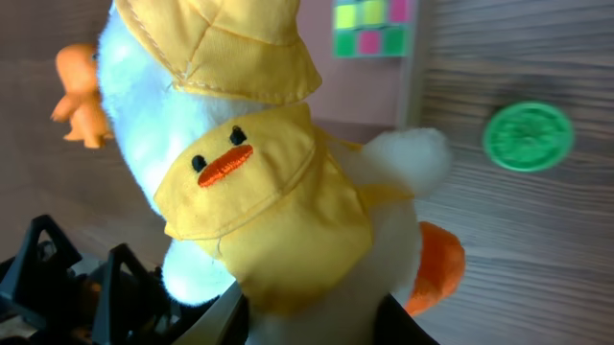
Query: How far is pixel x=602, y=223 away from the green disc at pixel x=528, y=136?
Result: Just about 9.5 cm.
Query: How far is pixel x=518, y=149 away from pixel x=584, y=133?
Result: Just about 4.7 cm.
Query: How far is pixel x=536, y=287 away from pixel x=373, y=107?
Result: Just about 21.5 cm.
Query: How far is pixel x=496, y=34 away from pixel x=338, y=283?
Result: Just about 24.1 cm.
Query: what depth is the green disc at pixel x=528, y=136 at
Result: About 21.8 cm.
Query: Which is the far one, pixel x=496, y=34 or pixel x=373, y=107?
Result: pixel x=373, y=107
